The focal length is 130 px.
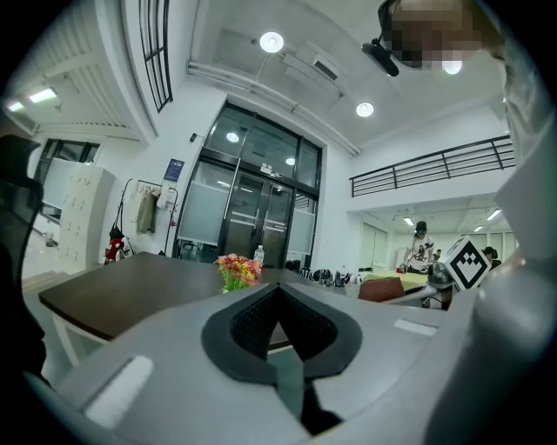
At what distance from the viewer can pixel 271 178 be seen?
3351 mm

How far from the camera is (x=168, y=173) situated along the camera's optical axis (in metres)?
2.022

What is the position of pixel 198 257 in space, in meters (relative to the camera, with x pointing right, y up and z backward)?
(-1.775, -0.886, -2.610)

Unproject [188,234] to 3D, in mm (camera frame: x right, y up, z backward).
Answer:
(-1899, -340, -2451)

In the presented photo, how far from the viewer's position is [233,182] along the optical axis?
9.533ft

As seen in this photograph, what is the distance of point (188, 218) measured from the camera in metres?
2.471

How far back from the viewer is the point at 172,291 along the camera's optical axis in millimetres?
373

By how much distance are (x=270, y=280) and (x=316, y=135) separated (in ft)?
15.538

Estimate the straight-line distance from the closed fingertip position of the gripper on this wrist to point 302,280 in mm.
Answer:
914

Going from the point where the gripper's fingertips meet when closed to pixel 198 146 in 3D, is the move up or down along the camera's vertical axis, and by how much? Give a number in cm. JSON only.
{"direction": "up", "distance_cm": 157.8}

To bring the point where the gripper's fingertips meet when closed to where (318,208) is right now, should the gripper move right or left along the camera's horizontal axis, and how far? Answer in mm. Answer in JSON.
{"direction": "right", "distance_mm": 1255}

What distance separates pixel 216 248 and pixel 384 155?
5.783m

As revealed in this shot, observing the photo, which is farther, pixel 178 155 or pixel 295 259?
pixel 295 259

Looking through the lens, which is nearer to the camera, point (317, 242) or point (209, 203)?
point (209, 203)

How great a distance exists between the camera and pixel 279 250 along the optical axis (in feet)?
11.150

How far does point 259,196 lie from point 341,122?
150.80 inches

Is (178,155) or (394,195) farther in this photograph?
(394,195)

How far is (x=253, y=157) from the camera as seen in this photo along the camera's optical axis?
10.832 ft

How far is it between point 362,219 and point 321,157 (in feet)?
9.692

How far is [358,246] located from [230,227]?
458.7 centimetres

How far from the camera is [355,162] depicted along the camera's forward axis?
454.3 cm

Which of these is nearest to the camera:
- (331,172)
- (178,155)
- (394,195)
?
(178,155)

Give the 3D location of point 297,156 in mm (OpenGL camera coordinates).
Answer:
(603, 1999, -3951)

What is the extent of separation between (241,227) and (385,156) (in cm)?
503.4

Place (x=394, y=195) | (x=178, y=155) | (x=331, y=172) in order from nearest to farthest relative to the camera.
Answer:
1. (x=178, y=155)
2. (x=394, y=195)
3. (x=331, y=172)

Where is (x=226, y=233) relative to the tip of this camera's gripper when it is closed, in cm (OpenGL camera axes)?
(-116.6, -28.8, -271.1)

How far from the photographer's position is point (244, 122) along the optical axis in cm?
323.2
